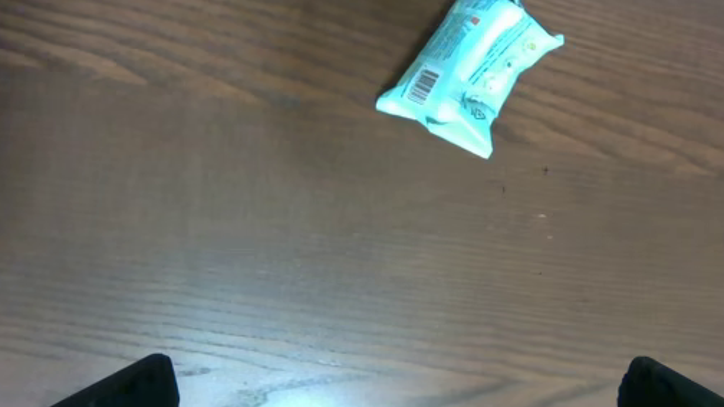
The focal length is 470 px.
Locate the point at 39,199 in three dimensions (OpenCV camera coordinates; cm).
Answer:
(-20.2, -0.2, 30.6)

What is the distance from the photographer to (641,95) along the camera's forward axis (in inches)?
14.52

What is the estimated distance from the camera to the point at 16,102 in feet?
1.006

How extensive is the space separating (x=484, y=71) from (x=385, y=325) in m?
0.192

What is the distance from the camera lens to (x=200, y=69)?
1.058ft

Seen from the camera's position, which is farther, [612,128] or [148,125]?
[612,128]

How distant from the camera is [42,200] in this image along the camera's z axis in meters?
0.306

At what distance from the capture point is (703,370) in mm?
368

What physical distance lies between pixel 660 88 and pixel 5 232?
0.487m

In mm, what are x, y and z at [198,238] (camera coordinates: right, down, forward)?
(-108, 23, 318)

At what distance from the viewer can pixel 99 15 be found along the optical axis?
31.5cm

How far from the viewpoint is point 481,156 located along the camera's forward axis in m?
0.326

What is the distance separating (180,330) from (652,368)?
0.968 ft

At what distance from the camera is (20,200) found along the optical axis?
305 mm

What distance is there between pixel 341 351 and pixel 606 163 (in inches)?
10.01

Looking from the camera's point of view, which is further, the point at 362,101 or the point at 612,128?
the point at 612,128

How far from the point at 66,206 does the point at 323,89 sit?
0.182m

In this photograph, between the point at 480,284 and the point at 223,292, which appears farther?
the point at 480,284

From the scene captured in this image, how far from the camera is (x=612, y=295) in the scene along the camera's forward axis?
0.358 meters

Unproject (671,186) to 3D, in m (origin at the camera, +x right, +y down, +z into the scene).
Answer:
(0.259, -0.014, 0.370)

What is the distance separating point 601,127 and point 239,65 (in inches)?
11.00
